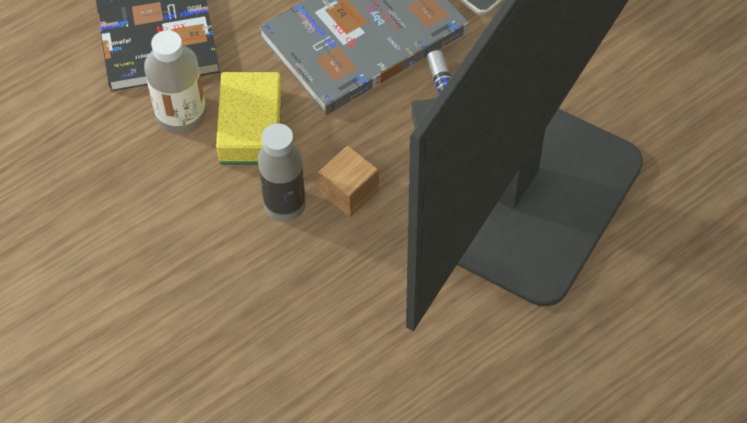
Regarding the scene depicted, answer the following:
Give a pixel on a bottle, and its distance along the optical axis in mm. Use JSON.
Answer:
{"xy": [174, 84], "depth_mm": 1554}

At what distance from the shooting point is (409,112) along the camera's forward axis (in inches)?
64.61

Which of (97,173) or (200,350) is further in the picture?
(97,173)

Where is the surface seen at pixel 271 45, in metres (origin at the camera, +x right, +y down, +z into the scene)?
(-0.113, -0.184, 1.681)

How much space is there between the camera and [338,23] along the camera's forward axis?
168.0cm

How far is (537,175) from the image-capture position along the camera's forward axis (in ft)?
5.21

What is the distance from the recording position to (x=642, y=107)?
1.64 metres

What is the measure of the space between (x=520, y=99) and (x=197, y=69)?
40.2cm

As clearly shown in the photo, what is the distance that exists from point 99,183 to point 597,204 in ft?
1.71

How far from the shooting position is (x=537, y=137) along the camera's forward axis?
1.46 m

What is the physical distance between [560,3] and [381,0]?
1.434ft

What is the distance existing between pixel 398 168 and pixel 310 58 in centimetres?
16.2

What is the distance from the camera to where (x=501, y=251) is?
1.54m

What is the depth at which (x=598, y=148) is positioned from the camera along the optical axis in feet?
5.26

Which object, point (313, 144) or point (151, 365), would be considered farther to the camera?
point (313, 144)

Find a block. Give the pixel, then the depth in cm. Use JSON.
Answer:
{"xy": [349, 181], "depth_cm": 154.6}

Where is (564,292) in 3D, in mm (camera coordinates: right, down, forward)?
(190, 80, 1517)

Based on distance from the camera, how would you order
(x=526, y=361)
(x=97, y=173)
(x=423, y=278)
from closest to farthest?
(x=423, y=278)
(x=526, y=361)
(x=97, y=173)

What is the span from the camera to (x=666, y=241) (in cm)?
155.6
